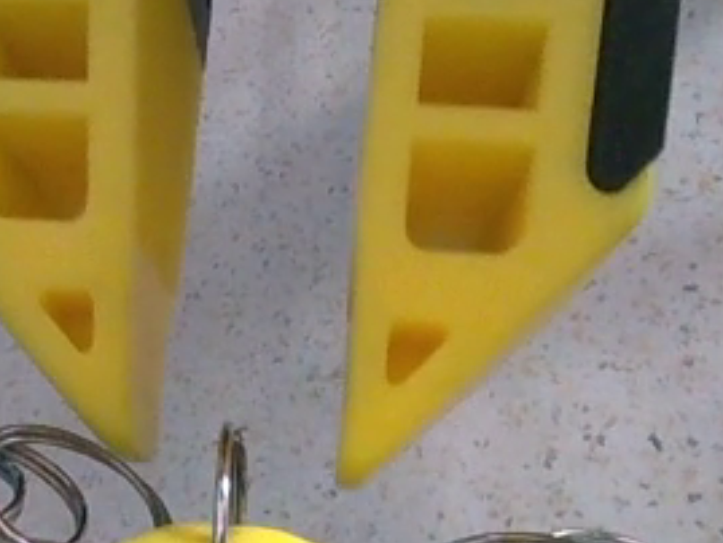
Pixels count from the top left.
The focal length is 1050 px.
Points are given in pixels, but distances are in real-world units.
distance the spot at pixel 517,305 to the spot at pixel 197,186:
14 inches
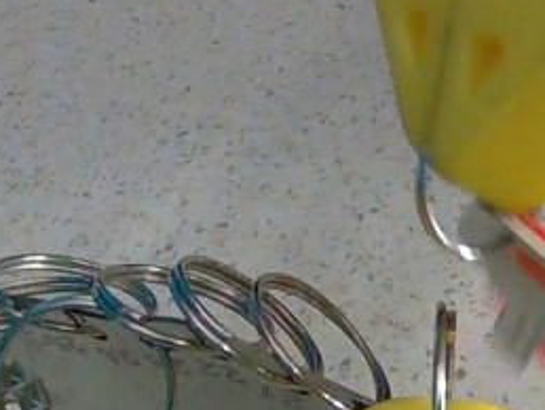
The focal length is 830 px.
distance the spot at pixel 30,294 to the spot at pixel 351,66:
10 inches
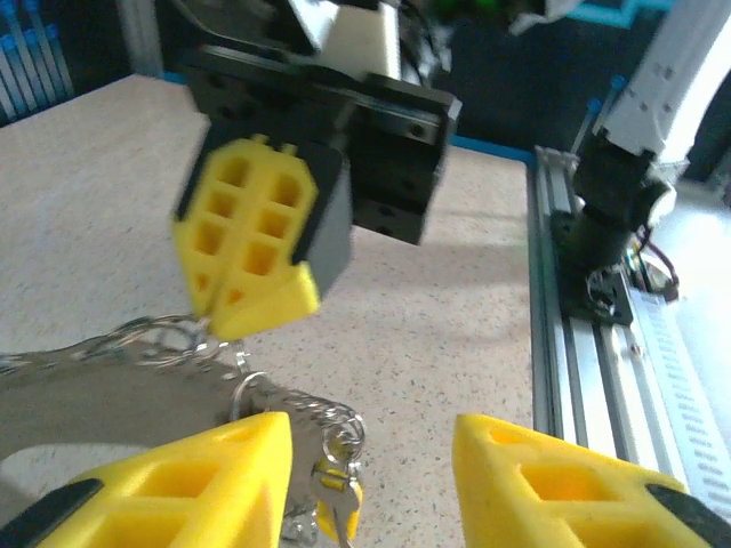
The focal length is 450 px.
distance the spot at pixel 89,177 to the spot at pixel 570,223:
23 inches
